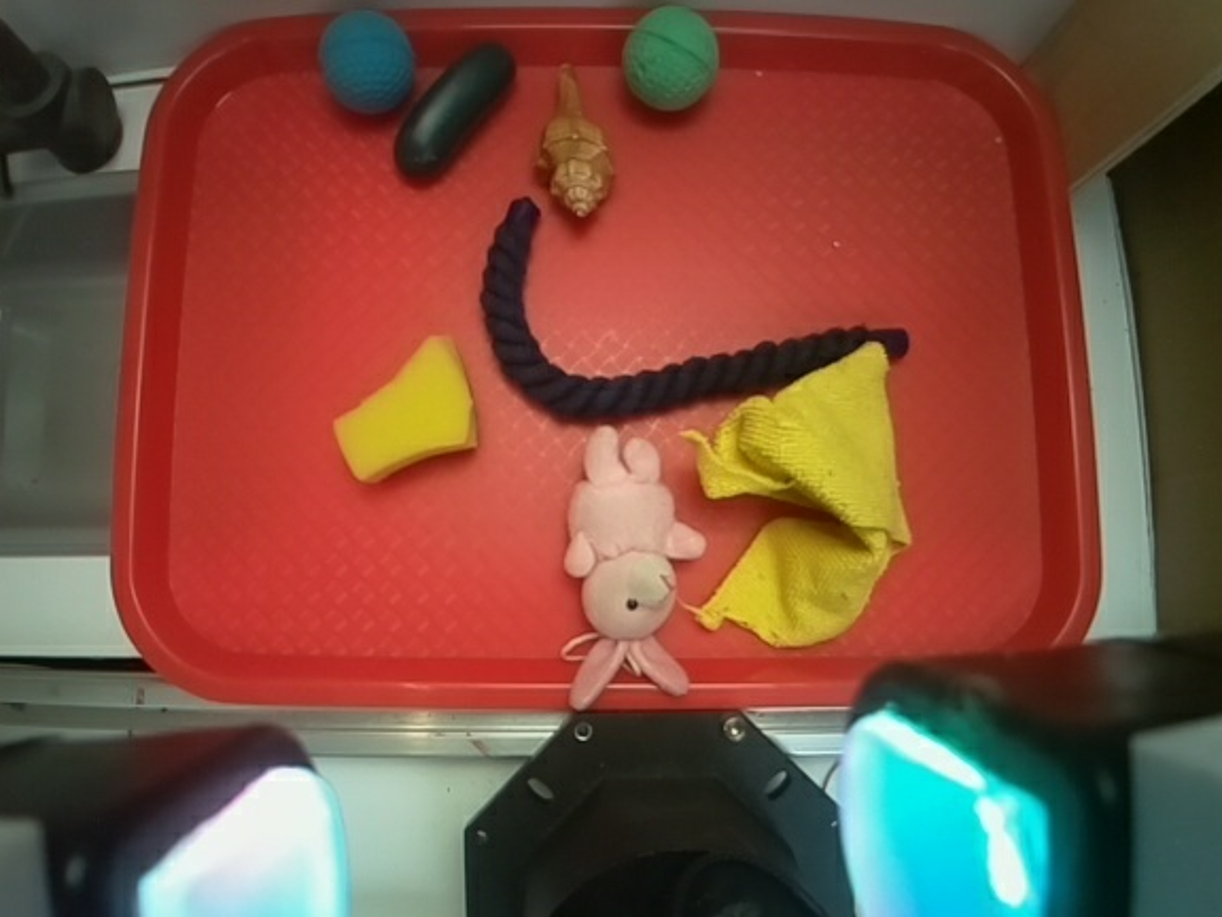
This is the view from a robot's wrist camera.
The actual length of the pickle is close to 7.0 cm.
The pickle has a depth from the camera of 28.7 cm.
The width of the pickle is 2.6 cm.
